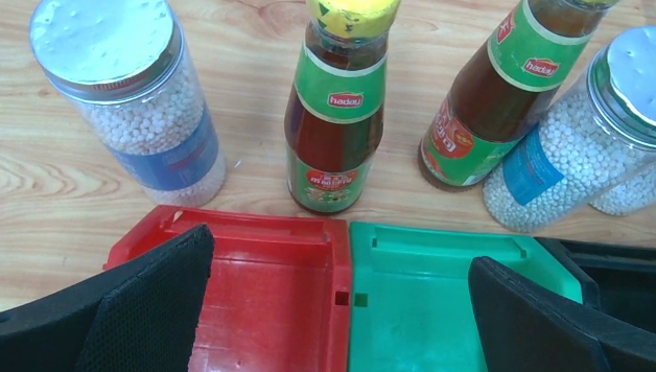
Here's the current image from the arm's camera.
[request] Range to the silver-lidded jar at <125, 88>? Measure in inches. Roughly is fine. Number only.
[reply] 7
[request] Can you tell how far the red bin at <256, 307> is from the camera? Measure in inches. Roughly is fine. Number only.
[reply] 12
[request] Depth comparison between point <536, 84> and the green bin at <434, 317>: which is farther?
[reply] green bin at <434, 317>
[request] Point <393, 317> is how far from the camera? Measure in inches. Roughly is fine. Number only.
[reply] 12
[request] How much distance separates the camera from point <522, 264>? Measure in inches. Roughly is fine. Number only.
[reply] 11
